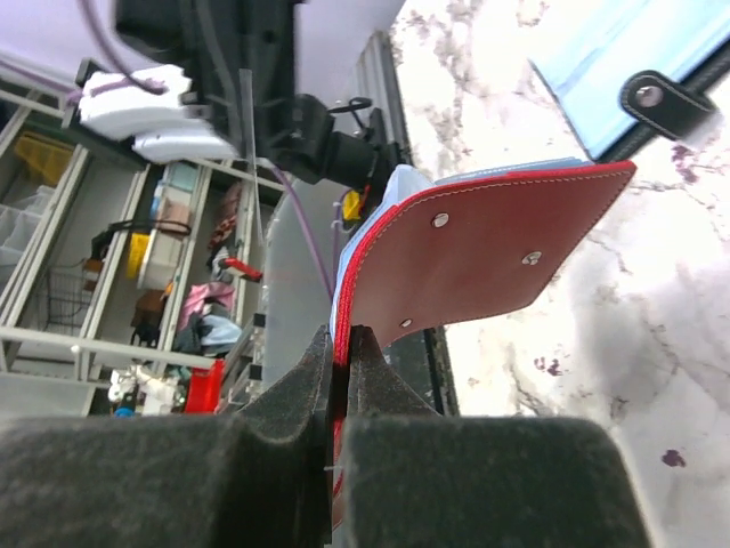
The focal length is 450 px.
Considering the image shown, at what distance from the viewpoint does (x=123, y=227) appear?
2.251m

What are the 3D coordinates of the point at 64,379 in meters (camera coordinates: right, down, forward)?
(-1.497, 0.503, 2.174)

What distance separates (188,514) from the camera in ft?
0.099

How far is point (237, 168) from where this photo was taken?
295.8cm

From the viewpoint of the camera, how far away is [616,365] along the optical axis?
9.29 inches

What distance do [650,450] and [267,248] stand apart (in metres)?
0.955

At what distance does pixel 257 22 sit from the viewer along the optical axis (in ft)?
0.890

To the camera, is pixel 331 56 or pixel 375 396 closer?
pixel 375 396

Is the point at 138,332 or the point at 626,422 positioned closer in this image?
the point at 626,422

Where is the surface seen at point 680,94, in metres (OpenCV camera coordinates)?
(0.148, -0.087, 0.210)

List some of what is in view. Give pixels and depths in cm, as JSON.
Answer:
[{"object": "black snap strap", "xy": [639, 86], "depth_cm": 21.4}, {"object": "red cover", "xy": [479, 257], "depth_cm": 18.4}]

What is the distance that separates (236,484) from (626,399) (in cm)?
24.1

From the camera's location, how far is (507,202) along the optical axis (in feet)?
0.525

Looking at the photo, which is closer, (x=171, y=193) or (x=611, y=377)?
(x=611, y=377)

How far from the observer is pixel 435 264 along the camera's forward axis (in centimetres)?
17.8

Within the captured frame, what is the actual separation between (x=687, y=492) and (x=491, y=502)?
0.739 feet

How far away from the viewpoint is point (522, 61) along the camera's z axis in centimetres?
36.6

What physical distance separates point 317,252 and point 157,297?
1956mm
